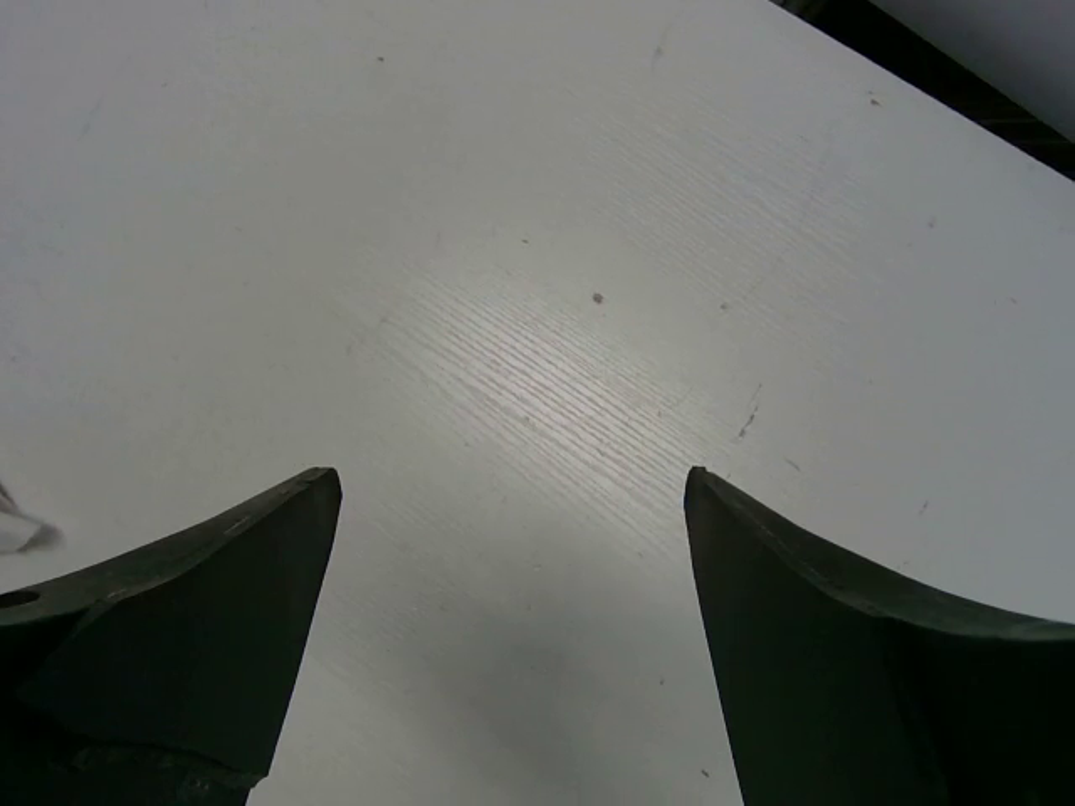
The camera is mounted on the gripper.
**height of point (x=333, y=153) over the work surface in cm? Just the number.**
0.0

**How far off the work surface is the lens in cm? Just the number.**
37.4

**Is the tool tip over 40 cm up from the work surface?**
No

